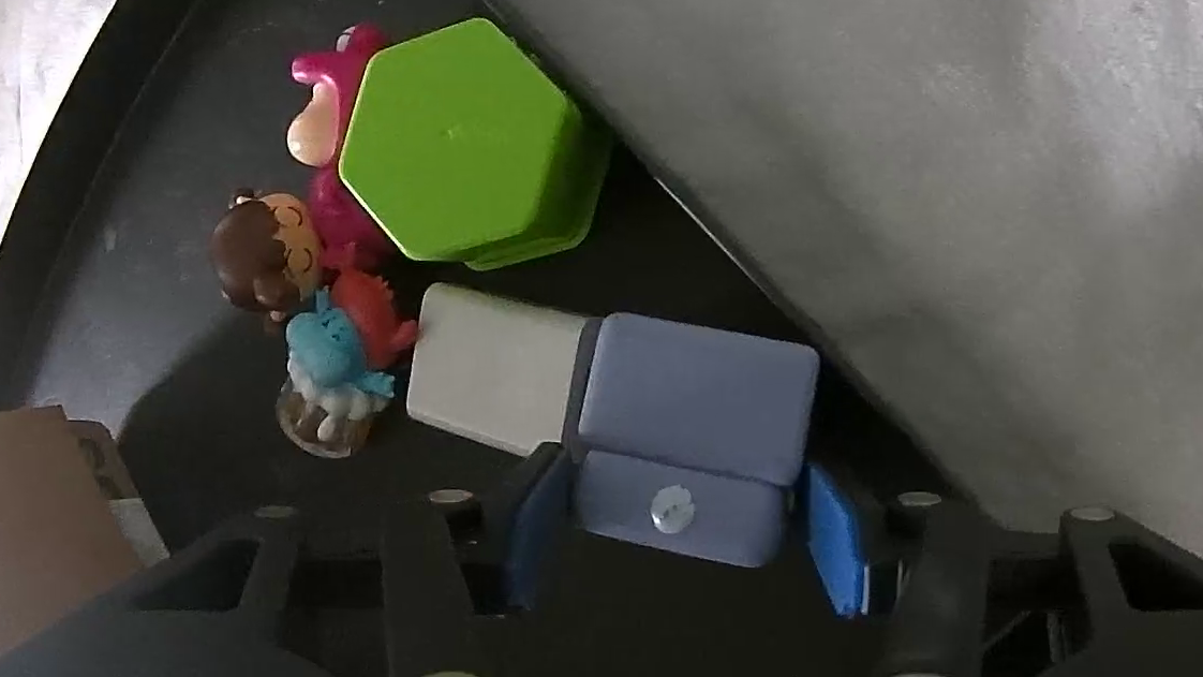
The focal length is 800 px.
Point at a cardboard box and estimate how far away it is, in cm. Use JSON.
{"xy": [17, 485], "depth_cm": 19.1}
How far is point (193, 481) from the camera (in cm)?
24.3
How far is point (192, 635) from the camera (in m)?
0.057
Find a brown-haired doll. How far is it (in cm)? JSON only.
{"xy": [262, 244], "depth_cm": 19.3}
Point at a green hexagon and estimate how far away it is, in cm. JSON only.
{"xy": [470, 156], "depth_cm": 15.5}
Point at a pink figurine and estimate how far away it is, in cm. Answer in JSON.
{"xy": [356, 244], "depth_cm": 19.7}
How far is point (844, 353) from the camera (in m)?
0.171
